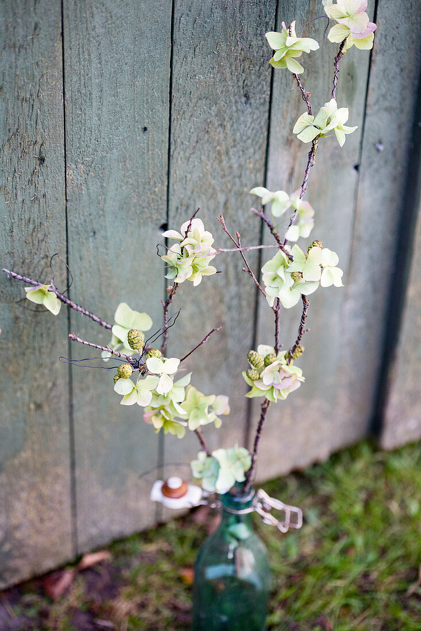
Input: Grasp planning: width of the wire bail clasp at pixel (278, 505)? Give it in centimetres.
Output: Around 3 centimetres
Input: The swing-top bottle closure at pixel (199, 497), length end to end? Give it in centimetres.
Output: Around 16 centimetres
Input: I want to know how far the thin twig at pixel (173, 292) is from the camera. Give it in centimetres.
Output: Around 74 centimetres
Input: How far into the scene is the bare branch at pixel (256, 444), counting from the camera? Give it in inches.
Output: Around 32 inches
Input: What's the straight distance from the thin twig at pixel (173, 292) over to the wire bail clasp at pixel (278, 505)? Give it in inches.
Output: Around 11 inches
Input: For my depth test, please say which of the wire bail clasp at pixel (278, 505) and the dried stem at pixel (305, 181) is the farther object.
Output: The wire bail clasp
